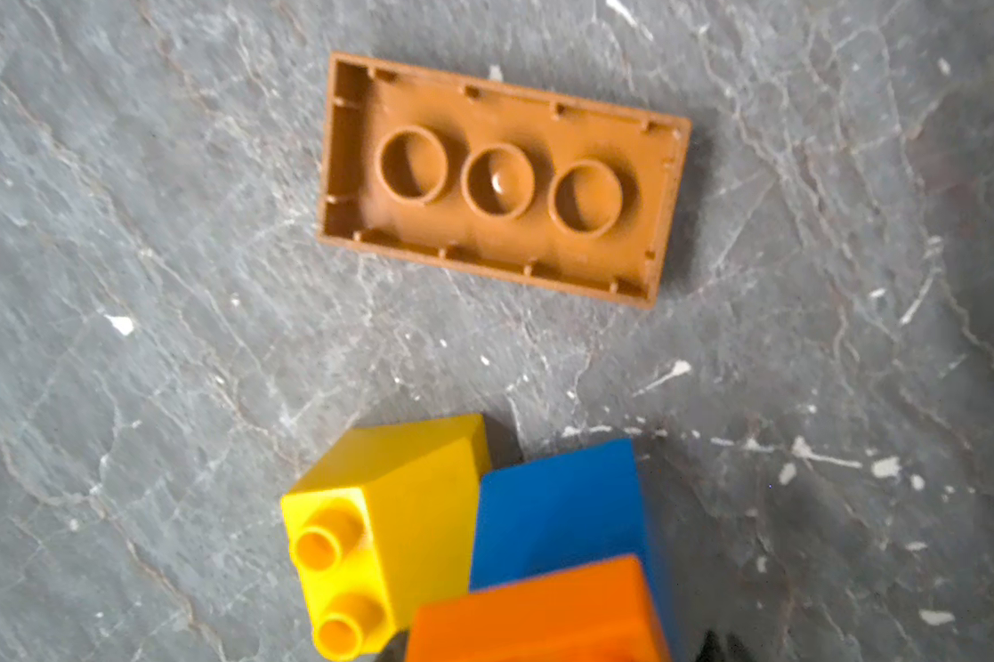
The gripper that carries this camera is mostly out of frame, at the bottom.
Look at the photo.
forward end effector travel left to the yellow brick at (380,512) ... 0.020 meters
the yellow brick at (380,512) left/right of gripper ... left
